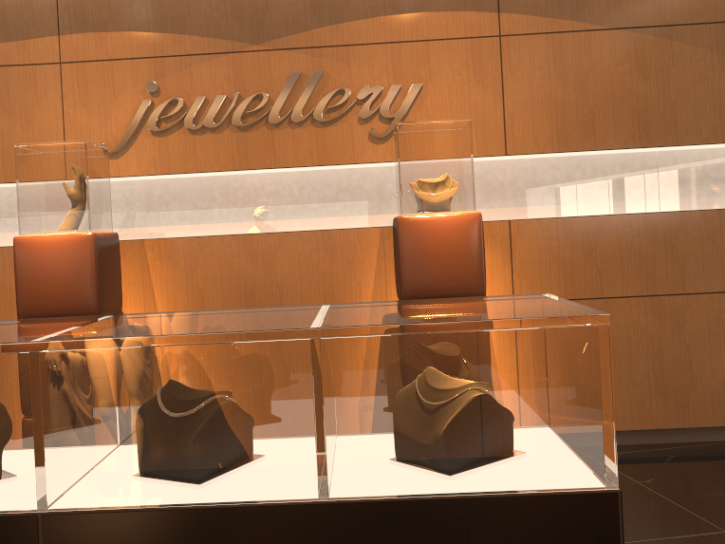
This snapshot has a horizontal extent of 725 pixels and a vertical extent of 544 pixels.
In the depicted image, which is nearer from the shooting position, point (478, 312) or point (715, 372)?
point (478, 312)

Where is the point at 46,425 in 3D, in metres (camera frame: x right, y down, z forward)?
(-0.69, 0.34, 1.83)

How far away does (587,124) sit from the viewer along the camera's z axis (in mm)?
5256

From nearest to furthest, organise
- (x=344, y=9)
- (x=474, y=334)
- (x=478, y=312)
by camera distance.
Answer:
(x=474, y=334) → (x=478, y=312) → (x=344, y=9)

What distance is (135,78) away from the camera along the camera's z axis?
5.24 m

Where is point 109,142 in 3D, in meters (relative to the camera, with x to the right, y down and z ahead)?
(-1.61, -0.82, 5.26)

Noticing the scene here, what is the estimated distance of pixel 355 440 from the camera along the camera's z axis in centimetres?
183

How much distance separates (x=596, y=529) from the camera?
1829mm

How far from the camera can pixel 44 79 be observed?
5.24 m

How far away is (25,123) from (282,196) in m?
1.71

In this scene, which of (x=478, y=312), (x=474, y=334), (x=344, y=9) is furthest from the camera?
(x=344, y=9)

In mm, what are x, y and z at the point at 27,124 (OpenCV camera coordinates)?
(-2131, -936, 5249)

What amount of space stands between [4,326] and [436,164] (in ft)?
9.02

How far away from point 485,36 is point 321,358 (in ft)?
12.8

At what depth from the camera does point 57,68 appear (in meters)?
5.24

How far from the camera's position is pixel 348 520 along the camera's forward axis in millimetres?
1828

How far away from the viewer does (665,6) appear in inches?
206

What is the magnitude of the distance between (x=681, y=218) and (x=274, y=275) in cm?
255

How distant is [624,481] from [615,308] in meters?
1.13

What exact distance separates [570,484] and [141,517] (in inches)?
36.4

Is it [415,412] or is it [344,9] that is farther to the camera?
[344,9]

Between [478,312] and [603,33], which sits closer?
[478,312]

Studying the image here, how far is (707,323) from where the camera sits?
5.31 metres
